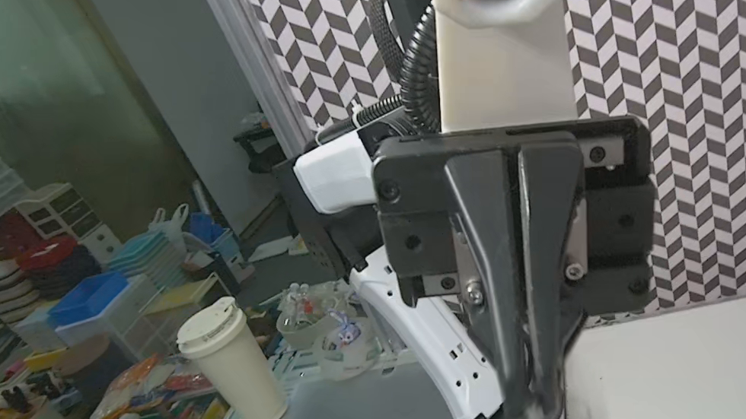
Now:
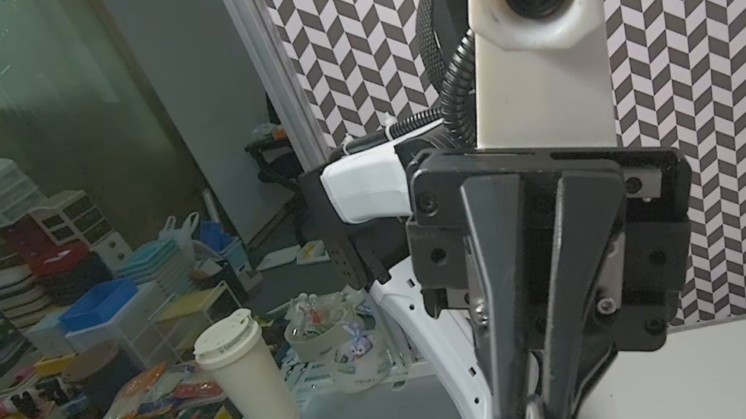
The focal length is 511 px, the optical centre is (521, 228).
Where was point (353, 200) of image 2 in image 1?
[326, 189]
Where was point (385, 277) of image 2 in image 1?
[361, 265]
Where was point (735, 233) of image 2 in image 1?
[724, 213]
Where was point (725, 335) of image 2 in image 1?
[712, 316]
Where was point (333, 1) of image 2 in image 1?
out of view
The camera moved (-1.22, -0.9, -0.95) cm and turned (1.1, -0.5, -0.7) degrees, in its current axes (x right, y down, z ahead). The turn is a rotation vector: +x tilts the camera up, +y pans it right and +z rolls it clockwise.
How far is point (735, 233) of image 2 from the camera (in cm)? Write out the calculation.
Match in image 1: (724, 213)
Lens distortion: small
With the camera's turn undone = (724, 213) rotated by (-1.1, 0.5, 0.7) degrees = (729, 225)
Disparity in y = 225 − 233 = -8 px, too small to triangulate
Estimated depth ≈ 73.2 cm
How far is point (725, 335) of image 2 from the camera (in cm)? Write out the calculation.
Match in image 1: (712, 316)
Lens distortion: small
With the camera's turn undone = (712, 316) rotated by (-1.1, 0.5, 0.7) degrees = (717, 329)
Disparity in x = 717 − 725 = -8 px, too small to triangulate
Estimated depth ≈ 75.2 cm
